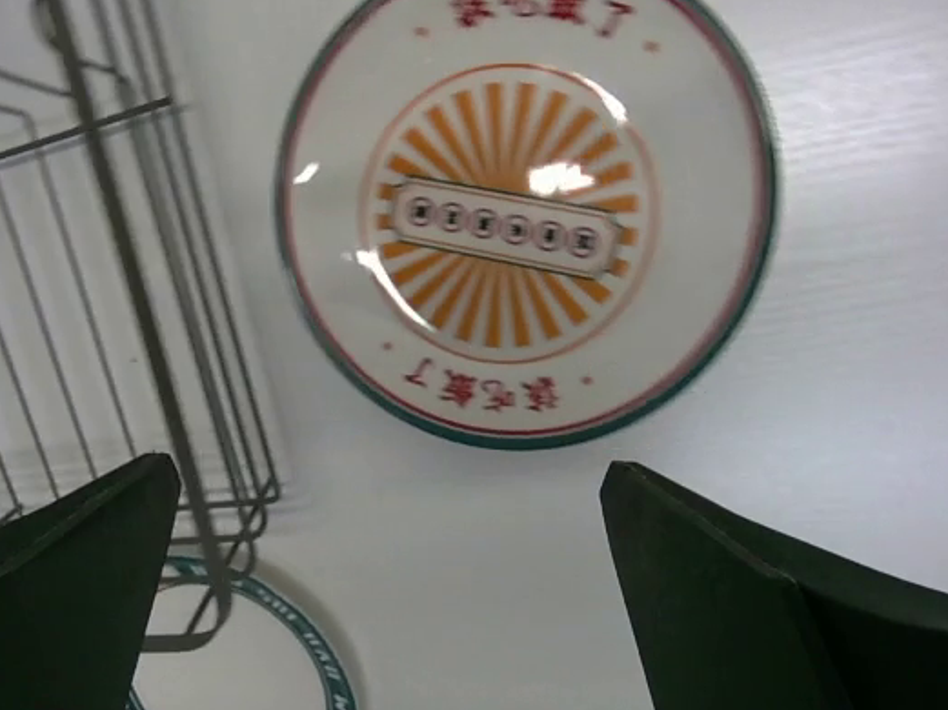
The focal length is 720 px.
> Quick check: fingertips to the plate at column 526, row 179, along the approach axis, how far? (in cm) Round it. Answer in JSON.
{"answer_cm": 17}
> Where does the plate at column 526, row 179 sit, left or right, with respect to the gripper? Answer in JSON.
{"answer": "right"}
